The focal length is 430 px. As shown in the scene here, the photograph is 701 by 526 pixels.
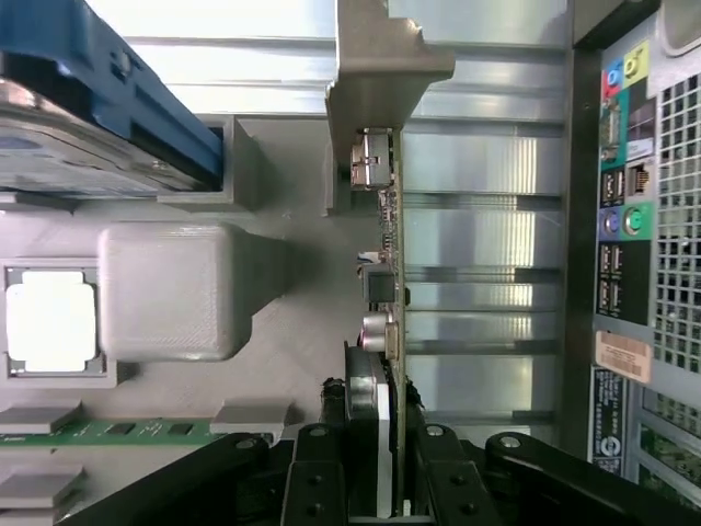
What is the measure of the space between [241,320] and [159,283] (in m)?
0.018

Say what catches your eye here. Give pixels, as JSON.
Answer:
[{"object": "gpu", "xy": [386, 253]}]

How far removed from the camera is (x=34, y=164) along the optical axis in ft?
0.442

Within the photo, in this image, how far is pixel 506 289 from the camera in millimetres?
235

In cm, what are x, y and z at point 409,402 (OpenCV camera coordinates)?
(1.7, 3.9, 12.6)

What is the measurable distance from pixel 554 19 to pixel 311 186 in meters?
0.159

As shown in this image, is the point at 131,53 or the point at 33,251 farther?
the point at 33,251

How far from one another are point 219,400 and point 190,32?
0.643 feet

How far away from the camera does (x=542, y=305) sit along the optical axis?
0.236m

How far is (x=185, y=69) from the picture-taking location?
0.228m

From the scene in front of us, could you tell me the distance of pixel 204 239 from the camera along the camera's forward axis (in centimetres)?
8.5

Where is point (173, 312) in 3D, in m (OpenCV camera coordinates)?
(-0.035, 0.009, 0.085)

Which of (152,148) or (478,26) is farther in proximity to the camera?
(478,26)

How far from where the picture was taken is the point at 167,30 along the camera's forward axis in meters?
0.227

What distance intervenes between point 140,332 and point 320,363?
151mm

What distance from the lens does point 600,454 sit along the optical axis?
0.223m

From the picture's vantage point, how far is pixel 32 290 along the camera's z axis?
20.8 cm

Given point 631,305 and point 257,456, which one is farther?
point 631,305
